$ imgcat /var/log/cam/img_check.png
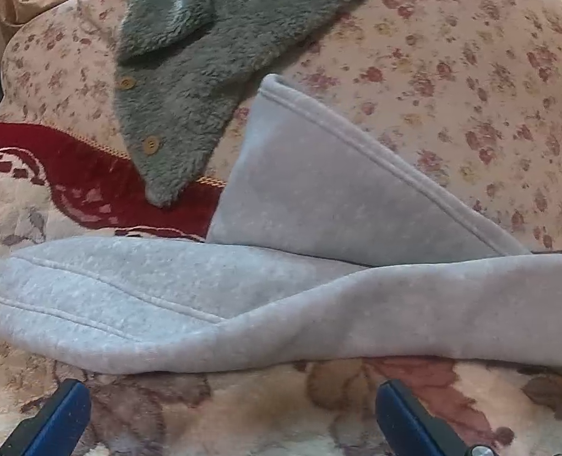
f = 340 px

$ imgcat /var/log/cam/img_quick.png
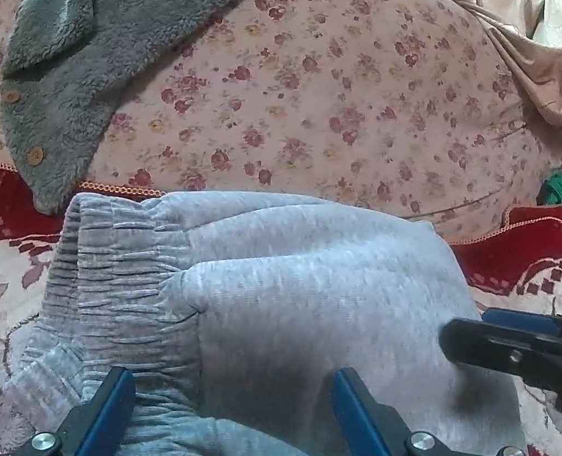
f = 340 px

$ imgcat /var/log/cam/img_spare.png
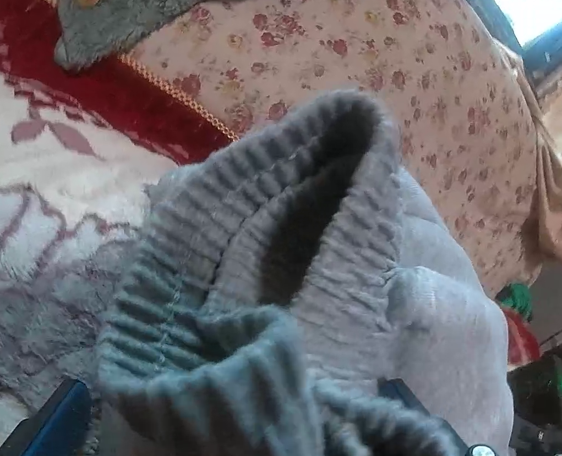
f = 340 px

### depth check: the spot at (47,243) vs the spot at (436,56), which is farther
That would be the spot at (436,56).

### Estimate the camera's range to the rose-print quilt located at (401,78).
The rose-print quilt located at (401,78) sits about 47.9 centimetres away.

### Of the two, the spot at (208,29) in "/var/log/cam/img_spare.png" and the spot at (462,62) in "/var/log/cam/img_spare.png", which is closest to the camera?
The spot at (208,29) in "/var/log/cam/img_spare.png", I think.

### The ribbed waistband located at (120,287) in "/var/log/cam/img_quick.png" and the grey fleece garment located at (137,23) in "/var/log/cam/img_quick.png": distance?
~46.2 centimetres

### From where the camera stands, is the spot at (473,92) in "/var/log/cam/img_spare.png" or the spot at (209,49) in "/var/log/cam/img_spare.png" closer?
The spot at (209,49) in "/var/log/cam/img_spare.png", I think.

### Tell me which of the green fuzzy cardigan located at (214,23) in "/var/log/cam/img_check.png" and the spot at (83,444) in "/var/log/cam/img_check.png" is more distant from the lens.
It would be the green fuzzy cardigan located at (214,23) in "/var/log/cam/img_check.png".

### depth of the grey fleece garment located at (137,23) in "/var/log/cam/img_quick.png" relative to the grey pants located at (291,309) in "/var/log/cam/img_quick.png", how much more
by 28.0 centimetres

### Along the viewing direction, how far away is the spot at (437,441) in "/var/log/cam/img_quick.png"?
6.6 centimetres or so.

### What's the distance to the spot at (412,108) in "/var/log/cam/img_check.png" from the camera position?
I'd say 43.0 centimetres.

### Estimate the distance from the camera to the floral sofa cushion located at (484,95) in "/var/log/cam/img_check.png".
41.7 centimetres or so.

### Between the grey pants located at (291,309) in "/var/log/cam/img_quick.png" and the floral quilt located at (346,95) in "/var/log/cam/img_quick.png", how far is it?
My estimate is 48.6 centimetres.

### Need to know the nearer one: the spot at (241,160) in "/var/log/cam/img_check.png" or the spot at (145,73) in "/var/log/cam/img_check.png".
The spot at (241,160) in "/var/log/cam/img_check.png", I think.

